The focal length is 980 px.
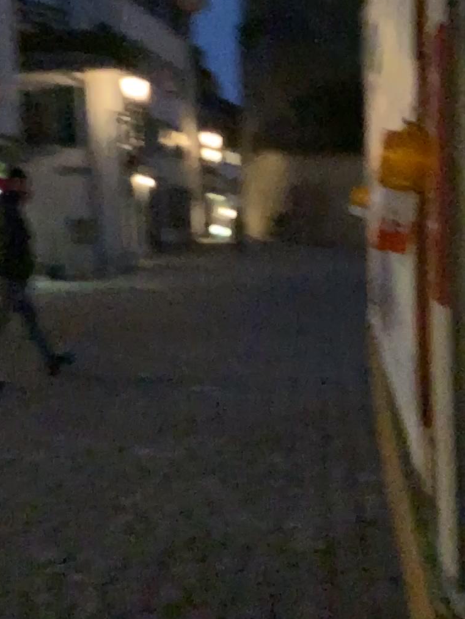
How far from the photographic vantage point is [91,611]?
3.12 meters

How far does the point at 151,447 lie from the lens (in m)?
5.04

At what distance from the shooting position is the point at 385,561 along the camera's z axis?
3.23 metres

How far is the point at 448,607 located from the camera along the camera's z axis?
1755mm

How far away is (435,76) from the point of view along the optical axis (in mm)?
1696

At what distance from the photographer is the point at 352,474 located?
4.23m
